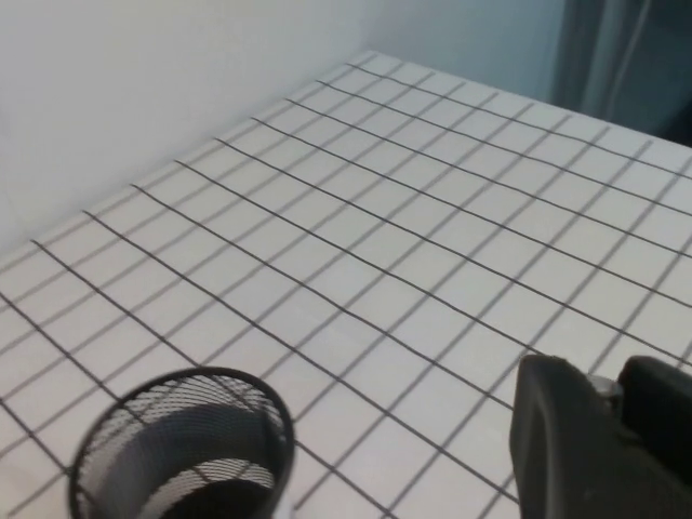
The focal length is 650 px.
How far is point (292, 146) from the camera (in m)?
0.604
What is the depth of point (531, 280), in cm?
45.8
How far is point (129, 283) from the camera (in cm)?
48.1
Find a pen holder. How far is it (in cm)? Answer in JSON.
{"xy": [185, 376], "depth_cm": 28.4}
